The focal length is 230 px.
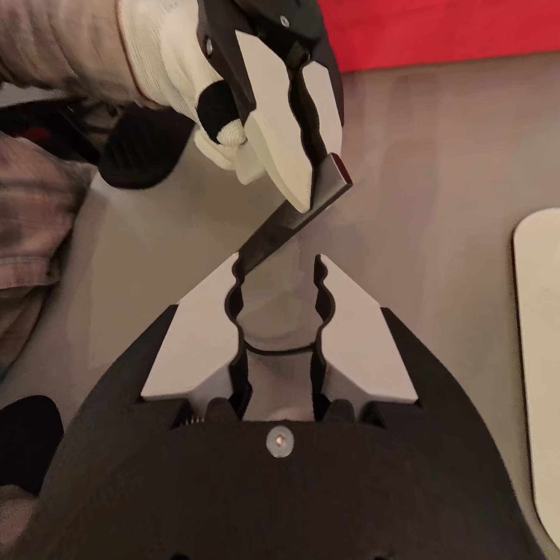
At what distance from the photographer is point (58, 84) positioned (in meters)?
0.260

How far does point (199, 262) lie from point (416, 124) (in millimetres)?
268

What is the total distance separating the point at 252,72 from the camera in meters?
0.118

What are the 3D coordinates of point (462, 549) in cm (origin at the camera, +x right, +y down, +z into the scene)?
(2.9, 4.3, 3.7)

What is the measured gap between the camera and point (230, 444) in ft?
0.160

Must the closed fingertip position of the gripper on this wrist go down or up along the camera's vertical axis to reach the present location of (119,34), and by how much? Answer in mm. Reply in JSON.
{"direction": "up", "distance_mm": 180}

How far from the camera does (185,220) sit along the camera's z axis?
280mm

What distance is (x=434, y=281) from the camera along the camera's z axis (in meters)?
0.192

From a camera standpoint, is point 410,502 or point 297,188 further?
point 297,188

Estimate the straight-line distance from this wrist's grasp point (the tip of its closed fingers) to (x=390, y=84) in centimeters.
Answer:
26.4

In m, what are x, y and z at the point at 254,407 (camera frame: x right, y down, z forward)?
(-0.021, 0.107, 0.197)

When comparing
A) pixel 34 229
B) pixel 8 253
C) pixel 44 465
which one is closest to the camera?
pixel 44 465

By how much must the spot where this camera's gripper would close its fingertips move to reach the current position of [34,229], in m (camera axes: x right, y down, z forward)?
(-0.283, -0.044, 0.118)

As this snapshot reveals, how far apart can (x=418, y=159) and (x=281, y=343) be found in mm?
219

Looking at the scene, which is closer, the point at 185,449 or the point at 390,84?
the point at 185,449

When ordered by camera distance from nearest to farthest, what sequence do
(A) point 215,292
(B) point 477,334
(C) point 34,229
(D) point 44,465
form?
(A) point 215,292 < (B) point 477,334 < (D) point 44,465 < (C) point 34,229

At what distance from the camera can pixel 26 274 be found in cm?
24.9

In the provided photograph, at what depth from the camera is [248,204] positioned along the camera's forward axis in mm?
264

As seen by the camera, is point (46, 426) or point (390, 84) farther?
point (390, 84)

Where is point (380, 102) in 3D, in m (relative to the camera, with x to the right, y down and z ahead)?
(0.111, -0.197, 0.260)

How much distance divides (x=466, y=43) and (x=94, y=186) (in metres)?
0.476

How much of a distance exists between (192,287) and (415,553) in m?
0.243

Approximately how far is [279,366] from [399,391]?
14.9 centimetres

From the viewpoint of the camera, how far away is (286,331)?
0.689ft

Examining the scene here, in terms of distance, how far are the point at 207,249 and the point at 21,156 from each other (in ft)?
0.868

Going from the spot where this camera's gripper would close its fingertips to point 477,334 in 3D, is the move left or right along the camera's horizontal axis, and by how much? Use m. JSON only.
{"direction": "right", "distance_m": 0.146}

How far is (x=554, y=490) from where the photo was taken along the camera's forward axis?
13.8 cm
